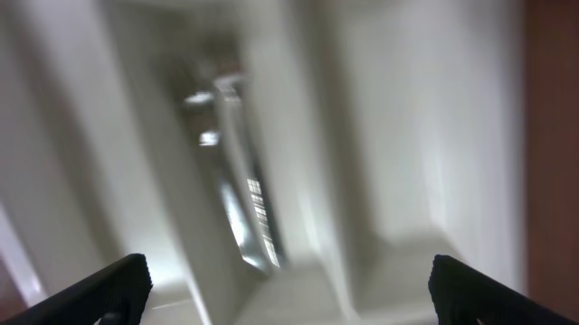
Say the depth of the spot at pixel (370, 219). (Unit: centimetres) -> 25
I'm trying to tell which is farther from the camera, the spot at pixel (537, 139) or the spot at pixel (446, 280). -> spot at pixel (537, 139)
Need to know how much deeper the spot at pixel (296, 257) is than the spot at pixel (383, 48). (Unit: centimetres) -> 4
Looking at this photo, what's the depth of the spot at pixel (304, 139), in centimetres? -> 23
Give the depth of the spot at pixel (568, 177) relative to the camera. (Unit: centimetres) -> 25
